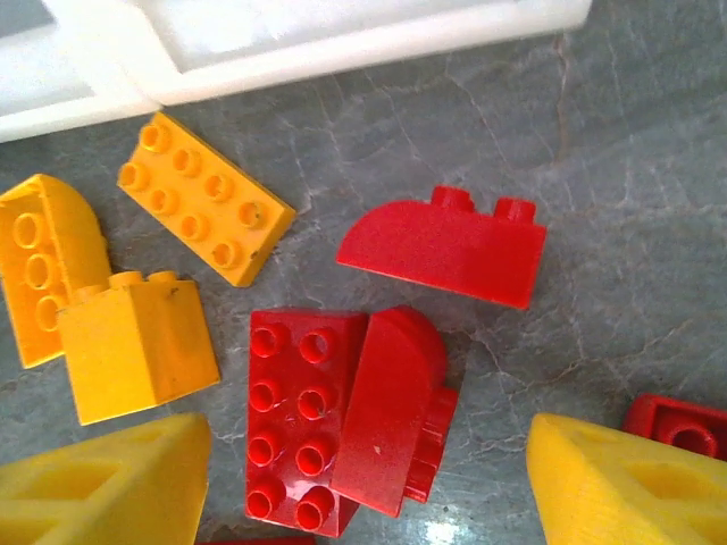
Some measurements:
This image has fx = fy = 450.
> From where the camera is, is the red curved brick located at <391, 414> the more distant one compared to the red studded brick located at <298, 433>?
No
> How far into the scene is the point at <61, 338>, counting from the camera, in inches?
Roughly 5.6 inches
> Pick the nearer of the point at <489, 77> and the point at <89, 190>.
The point at <489, 77>
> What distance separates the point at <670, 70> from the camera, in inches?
Roughly 4.6 inches
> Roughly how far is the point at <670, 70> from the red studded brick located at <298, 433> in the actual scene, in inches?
Roughly 5.6 inches
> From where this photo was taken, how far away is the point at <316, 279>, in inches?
Roughly 5.8 inches
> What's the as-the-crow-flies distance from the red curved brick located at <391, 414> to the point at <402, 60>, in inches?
Roughly 4.2 inches
